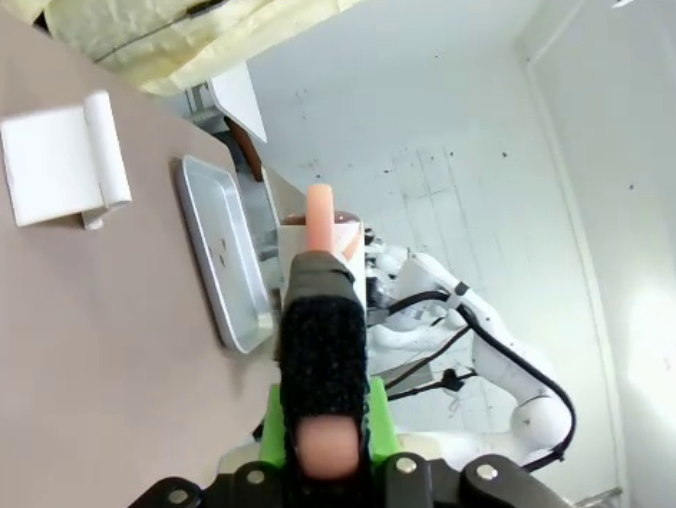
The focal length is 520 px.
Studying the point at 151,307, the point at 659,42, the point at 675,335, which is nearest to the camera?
the point at 151,307

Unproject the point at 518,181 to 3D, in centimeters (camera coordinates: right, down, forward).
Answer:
(139.8, -56.8, 383.1)

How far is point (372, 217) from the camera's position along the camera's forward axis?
3.94 metres

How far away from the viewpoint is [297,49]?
11.672ft

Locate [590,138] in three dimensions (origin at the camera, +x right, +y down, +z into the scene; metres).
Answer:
(1.649, -0.766, 3.072)

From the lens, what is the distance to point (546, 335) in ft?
12.15

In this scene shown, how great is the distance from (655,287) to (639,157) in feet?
2.48

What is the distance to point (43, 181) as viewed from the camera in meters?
0.42

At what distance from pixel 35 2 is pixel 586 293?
153.76 inches

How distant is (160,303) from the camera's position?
2.172ft

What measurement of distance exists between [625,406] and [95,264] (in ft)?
12.44

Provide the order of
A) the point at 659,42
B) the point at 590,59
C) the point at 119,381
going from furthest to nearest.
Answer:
the point at 590,59 > the point at 659,42 > the point at 119,381

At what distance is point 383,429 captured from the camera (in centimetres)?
12.3

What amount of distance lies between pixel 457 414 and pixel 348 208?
70.50 inches

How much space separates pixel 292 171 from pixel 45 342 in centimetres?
367.4

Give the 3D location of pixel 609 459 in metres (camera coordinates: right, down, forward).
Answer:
(2.169, 1.595, 3.506)

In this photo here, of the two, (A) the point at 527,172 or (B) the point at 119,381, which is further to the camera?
(A) the point at 527,172

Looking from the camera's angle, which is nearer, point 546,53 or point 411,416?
point 546,53

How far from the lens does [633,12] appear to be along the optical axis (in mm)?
2112

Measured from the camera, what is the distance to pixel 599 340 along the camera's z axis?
360.0 centimetres

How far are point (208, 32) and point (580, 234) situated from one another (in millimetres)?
3536

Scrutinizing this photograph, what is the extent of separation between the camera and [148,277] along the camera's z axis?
0.65m
